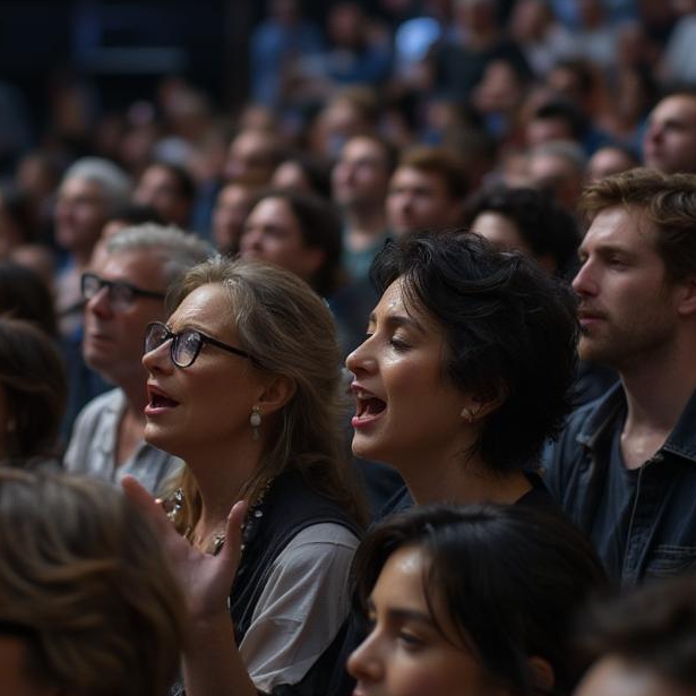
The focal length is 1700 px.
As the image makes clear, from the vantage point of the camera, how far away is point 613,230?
145 inches

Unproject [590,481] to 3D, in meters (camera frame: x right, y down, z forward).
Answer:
(0.51, 0.28, 3.62)

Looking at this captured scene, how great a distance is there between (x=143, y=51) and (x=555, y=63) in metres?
5.92

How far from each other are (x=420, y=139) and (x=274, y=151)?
83.6 inches

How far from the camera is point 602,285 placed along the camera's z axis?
3.62m

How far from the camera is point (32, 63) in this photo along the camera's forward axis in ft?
43.7

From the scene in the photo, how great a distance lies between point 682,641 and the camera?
63.5 inches

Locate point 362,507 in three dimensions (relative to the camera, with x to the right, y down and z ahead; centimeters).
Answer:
(3, 31, 332)

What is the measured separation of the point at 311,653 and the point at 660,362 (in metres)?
1.04

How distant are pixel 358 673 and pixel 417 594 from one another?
0.43ft

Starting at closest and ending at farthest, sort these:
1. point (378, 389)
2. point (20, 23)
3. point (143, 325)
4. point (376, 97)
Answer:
point (378, 389) → point (143, 325) → point (376, 97) → point (20, 23)

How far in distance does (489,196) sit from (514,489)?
180 cm

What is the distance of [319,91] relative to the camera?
10.9m

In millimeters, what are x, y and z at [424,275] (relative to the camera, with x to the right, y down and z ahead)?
(146, -138, 3241)

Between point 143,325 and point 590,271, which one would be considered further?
point 143,325

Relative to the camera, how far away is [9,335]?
4.38m

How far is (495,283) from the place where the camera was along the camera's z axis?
3212 mm

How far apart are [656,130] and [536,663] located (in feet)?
11.6

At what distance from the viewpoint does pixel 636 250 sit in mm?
3627

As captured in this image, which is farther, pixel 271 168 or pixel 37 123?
pixel 37 123

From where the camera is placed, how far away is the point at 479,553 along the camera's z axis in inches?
90.2

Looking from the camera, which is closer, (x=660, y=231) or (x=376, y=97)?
(x=660, y=231)

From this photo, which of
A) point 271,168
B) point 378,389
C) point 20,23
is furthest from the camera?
point 20,23
